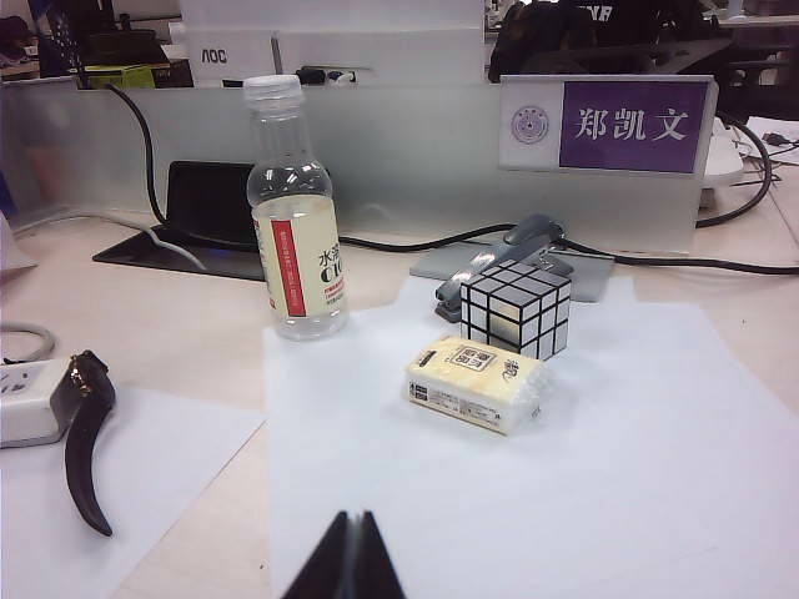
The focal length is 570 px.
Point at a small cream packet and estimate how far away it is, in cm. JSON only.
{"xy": [477, 383], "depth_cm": 35.6}
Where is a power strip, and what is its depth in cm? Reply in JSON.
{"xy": [25, 399], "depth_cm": 36.3}
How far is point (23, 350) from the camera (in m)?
0.486
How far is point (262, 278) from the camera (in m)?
0.583
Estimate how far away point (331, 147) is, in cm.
65.0
